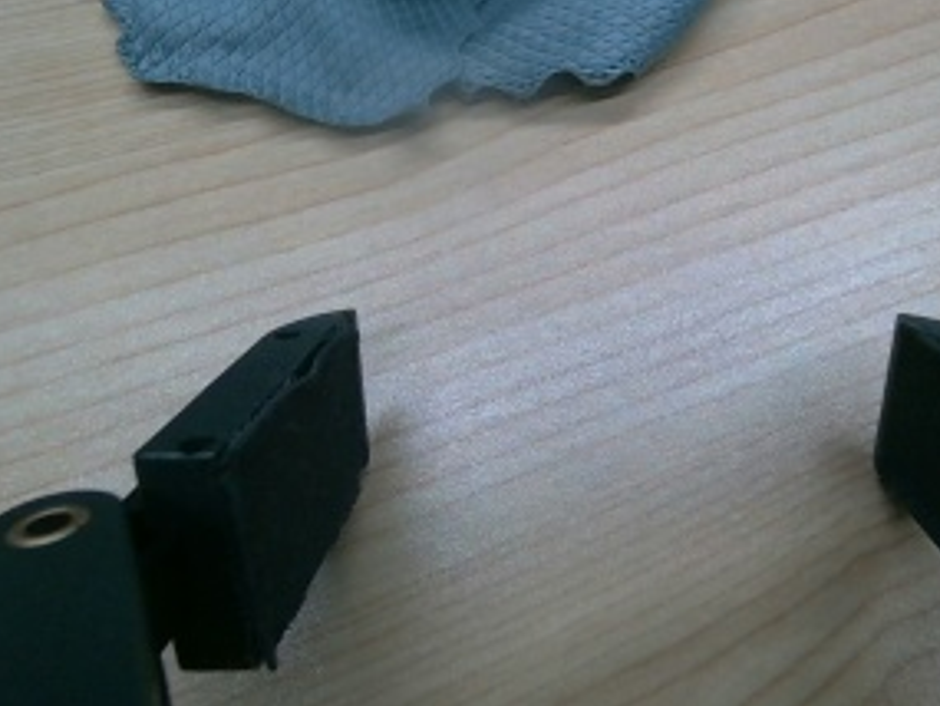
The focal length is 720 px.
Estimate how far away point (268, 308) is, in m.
0.115
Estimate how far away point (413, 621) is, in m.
0.093
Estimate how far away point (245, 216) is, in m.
0.124
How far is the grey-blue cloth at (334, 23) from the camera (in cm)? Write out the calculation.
Physical span ≈ 11.1 cm
Edges: (120, 23), (687, 23)
Span in pixels = 687 - 120 = 567 px
Distance from the camera = focal length · physical span / span in pixels = 720 · 11.1 / 567 = 14.1 cm
